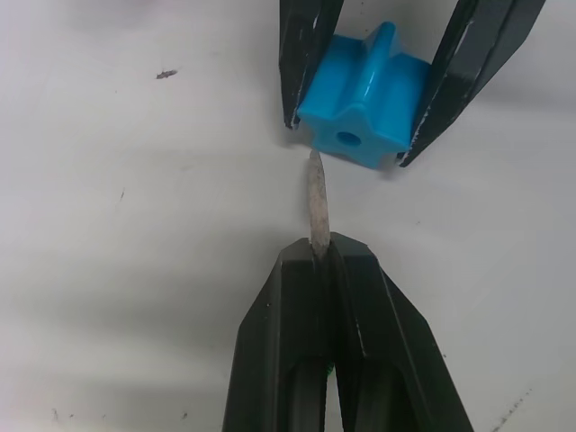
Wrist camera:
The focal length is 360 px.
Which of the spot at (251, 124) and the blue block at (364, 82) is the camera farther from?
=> the spot at (251, 124)
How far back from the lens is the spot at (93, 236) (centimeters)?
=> 11.4cm
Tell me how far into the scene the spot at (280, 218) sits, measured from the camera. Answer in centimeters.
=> 11.1cm
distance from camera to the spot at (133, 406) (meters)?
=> 0.100m
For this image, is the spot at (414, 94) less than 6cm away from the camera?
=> no
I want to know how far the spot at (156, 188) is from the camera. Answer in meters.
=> 0.117m
